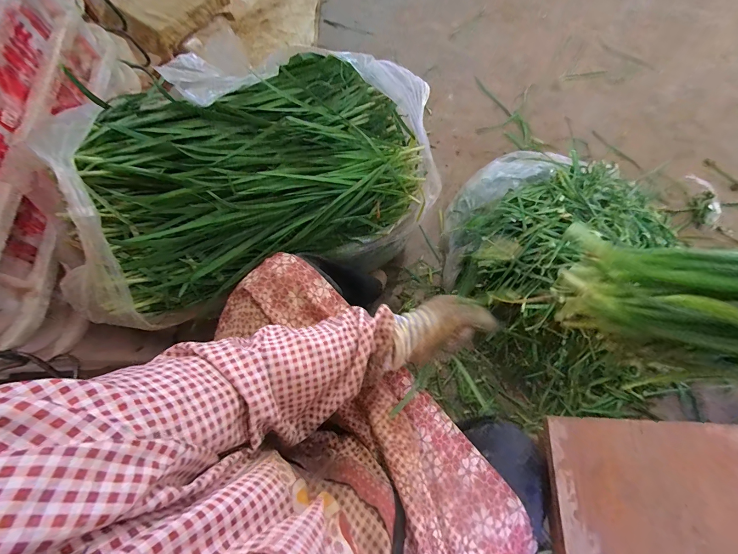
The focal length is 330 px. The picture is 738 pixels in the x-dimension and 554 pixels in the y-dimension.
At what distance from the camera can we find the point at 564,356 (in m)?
0.733

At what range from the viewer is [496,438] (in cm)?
45.3

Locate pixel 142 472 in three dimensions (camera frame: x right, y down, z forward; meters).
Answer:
(-0.121, 0.104, 0.178)

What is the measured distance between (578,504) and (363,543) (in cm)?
25.6

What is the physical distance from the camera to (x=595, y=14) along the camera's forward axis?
1106 mm

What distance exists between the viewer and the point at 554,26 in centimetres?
115.3

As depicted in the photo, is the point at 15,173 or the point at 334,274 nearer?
the point at 15,173

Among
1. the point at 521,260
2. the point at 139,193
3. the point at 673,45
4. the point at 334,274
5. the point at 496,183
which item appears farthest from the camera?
the point at 673,45

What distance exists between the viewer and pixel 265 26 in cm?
125.6

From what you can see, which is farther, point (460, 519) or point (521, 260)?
point (521, 260)

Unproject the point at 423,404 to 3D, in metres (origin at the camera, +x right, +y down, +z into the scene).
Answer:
(0.074, 0.174, 0.453)

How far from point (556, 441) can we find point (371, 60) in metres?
0.578

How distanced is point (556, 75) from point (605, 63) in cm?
15.3

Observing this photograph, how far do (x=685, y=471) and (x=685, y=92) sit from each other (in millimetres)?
1289

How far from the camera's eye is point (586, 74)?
3.628ft

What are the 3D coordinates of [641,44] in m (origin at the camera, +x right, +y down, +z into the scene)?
(0.922, -0.786, 1.129)

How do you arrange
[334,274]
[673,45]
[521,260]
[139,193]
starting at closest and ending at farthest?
[139,193], [334,274], [521,260], [673,45]

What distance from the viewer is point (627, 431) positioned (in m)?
0.413

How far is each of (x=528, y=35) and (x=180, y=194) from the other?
131.9cm

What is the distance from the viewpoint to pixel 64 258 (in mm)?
455

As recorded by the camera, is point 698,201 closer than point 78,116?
No

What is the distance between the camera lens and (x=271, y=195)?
0.483 meters

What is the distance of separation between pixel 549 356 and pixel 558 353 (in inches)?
0.80
